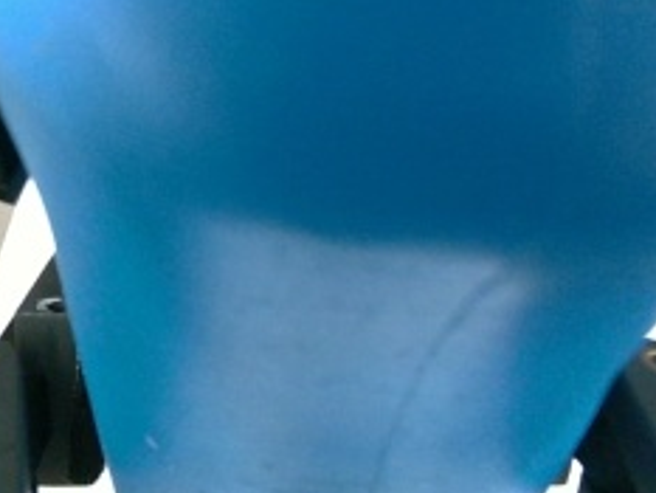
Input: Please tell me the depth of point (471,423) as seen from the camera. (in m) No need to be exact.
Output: Approx. 0.06 m
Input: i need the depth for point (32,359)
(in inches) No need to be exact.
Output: Approx. 3 in
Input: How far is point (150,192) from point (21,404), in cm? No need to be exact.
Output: Approx. 4 cm
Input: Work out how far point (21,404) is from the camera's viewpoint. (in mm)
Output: Approx. 65 mm
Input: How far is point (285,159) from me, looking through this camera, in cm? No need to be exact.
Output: Approx. 4 cm
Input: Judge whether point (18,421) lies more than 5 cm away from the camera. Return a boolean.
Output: True
